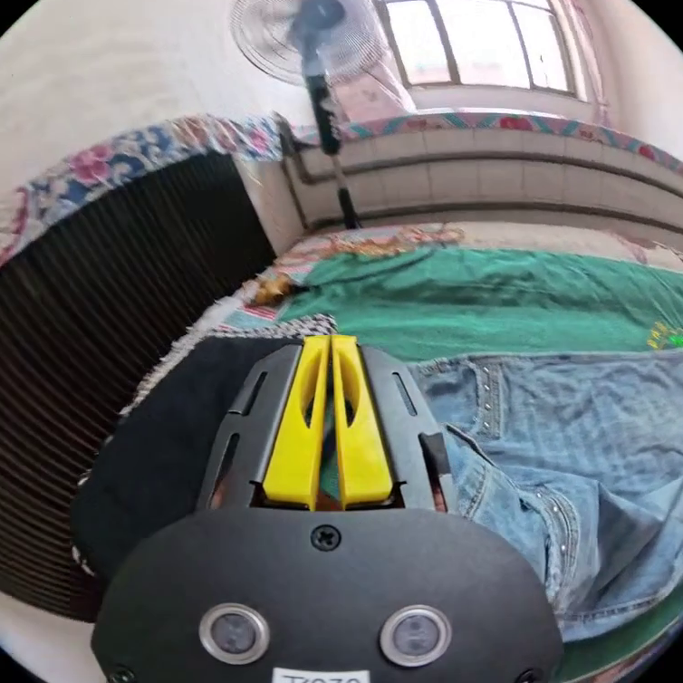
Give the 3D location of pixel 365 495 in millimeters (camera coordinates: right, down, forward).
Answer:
(7, 41, 61)

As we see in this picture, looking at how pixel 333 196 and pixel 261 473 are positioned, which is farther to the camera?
pixel 333 196

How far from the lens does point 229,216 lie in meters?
0.740

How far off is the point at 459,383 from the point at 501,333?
14.0 cm

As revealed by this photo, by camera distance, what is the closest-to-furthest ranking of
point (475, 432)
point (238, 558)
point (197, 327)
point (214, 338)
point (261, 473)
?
point (238, 558), point (261, 473), point (475, 432), point (214, 338), point (197, 327)

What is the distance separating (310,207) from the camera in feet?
4.456

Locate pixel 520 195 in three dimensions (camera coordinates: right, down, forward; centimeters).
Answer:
(88.0, -71.1, 94.8)

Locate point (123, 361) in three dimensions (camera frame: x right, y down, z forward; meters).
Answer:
(-0.503, 0.047, 0.458)

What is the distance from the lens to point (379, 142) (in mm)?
988

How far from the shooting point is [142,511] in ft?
0.626

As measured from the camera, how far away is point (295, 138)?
1.051 metres

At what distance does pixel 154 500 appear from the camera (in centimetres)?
20.4

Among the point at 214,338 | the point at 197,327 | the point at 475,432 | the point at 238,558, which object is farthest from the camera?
the point at 197,327

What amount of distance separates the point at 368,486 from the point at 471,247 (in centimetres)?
71.7

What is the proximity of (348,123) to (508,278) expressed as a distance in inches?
41.56

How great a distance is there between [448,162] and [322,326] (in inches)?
43.37

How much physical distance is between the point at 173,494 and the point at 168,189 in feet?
2.356

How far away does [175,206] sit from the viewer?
55.2cm

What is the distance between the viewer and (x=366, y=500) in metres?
0.061

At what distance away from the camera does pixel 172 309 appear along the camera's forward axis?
1.903 ft

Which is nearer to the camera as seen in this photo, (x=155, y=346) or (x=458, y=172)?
(x=155, y=346)

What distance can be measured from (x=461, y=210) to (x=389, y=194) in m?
0.372

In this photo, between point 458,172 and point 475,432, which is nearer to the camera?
point 475,432
